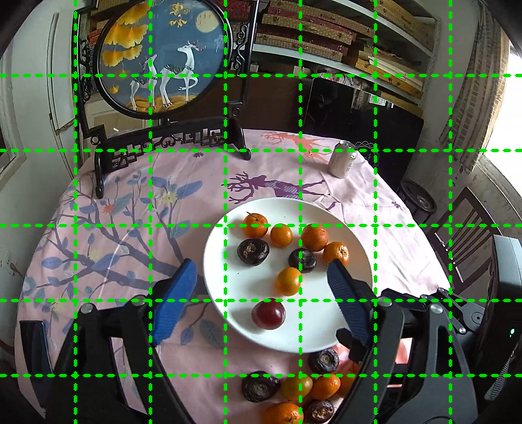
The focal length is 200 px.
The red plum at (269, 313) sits 197mm from the camera.
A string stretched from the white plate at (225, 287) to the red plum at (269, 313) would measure 72mm.
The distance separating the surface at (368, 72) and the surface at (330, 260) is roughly 1234mm.
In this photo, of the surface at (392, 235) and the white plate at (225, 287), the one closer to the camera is the white plate at (225, 287).
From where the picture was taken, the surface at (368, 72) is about 899mm away.
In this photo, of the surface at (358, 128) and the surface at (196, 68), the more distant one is the surface at (358, 128).
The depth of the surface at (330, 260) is 279mm.
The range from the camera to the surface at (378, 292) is 273mm.
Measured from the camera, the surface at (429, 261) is 320mm away.
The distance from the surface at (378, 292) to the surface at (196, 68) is 561mm.
